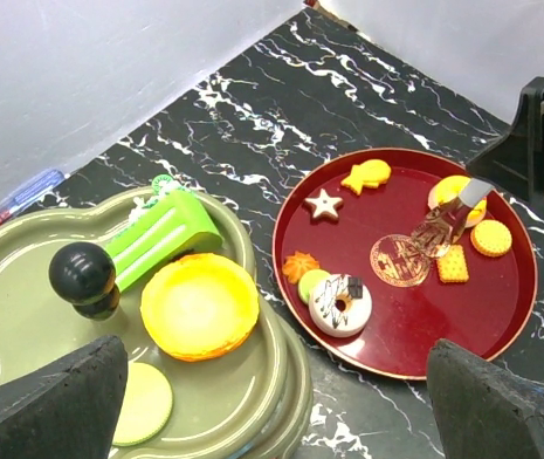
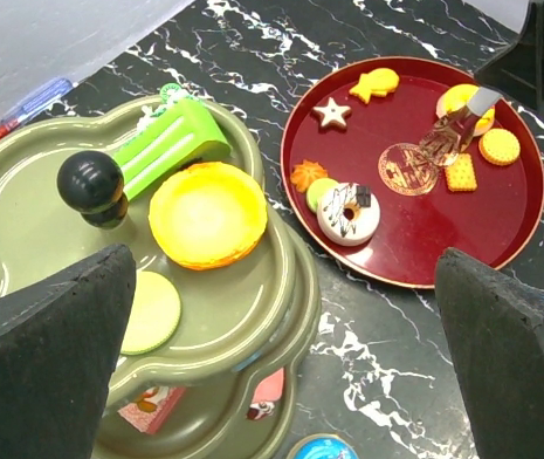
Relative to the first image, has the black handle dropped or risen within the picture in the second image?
risen

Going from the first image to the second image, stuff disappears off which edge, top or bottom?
top

